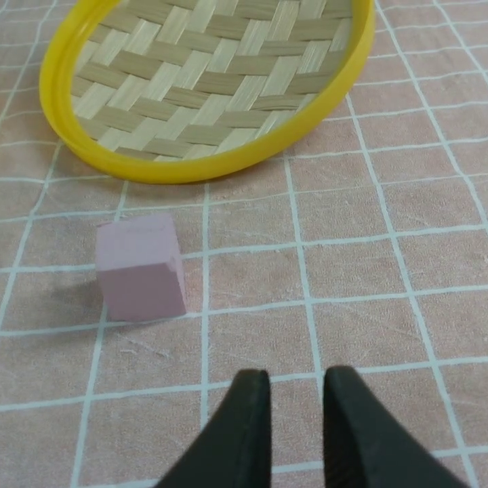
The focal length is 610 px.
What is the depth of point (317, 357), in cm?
26.2
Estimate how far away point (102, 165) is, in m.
0.37
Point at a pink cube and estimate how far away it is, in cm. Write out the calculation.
Pixel: (139, 266)
Endpoints: (132, 218), (145, 321)
Apparent size = √((145 − 132)² + (321 − 218)²) = 104 px
True size ≈ 4.8 cm
Distance = focal length × true size ÷ apparent size = 610 × 4.8 ÷ 104 = 28.2 cm
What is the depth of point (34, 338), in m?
0.28
